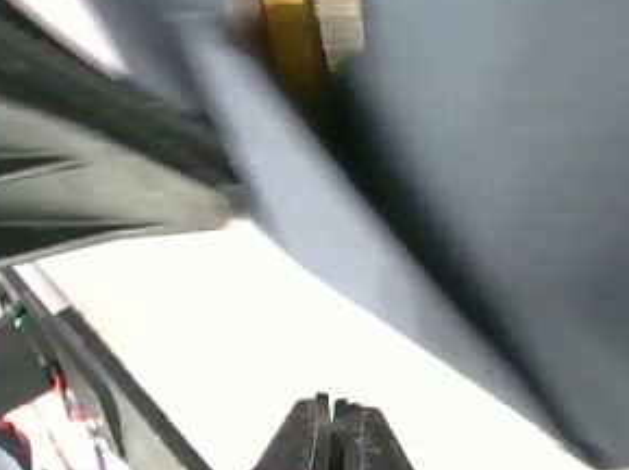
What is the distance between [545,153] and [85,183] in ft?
0.372

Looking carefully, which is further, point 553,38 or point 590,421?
point 590,421

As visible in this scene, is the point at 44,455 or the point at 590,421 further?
the point at 44,455

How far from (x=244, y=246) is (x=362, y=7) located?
0.101m

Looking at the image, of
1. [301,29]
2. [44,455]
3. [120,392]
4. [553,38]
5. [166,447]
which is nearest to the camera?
[553,38]

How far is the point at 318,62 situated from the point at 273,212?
4.4cm

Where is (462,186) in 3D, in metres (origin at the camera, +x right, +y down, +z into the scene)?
(0.024, -0.008, 0.141)

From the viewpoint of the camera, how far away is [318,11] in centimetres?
15.4

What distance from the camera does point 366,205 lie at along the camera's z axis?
6.49 inches

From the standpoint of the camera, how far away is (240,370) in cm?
28.5

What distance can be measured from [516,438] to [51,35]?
13.1cm

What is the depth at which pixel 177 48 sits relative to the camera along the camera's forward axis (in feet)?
0.686

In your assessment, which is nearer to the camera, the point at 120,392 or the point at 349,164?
the point at 349,164

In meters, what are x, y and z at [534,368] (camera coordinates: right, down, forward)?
(0.038, 0.023, 0.145)

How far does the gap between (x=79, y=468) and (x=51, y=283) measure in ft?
1.351

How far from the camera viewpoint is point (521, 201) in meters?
0.130

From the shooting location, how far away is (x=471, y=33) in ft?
0.408

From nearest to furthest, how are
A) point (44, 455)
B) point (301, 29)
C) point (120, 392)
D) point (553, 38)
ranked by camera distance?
1. point (553, 38)
2. point (301, 29)
3. point (120, 392)
4. point (44, 455)

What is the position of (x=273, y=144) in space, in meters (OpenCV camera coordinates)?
(-0.008, -0.018, 0.178)

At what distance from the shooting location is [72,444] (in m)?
0.813

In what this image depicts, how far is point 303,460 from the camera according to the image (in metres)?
0.108

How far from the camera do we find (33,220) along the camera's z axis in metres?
0.208

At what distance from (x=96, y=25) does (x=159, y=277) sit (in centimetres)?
9.9
